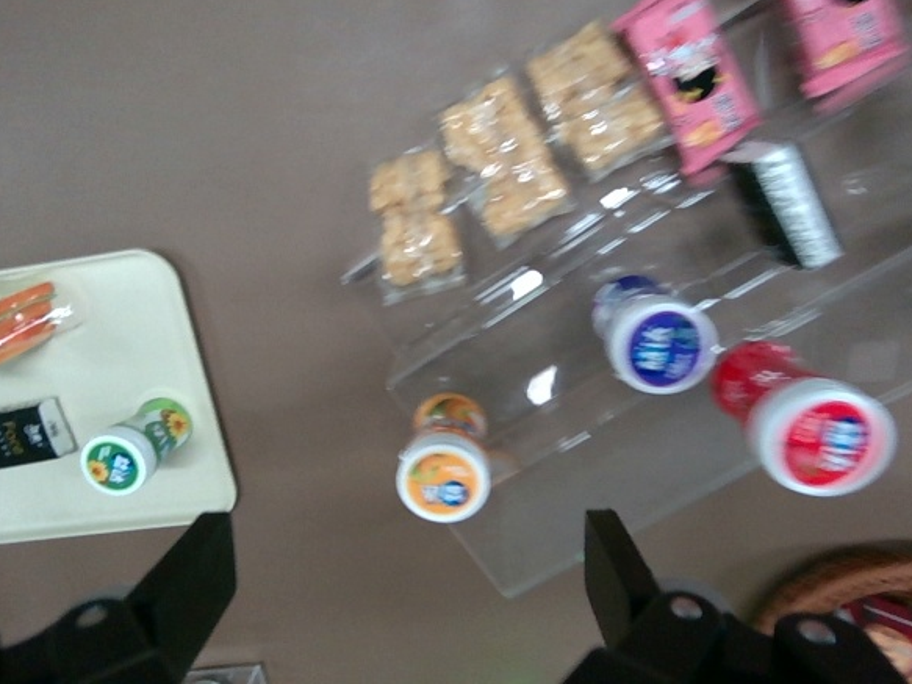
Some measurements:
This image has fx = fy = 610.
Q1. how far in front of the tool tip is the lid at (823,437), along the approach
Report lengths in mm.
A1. 122 mm

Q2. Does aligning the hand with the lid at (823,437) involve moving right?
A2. yes

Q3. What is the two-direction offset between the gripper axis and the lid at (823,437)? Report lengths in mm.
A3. right 181 mm / down 22 mm

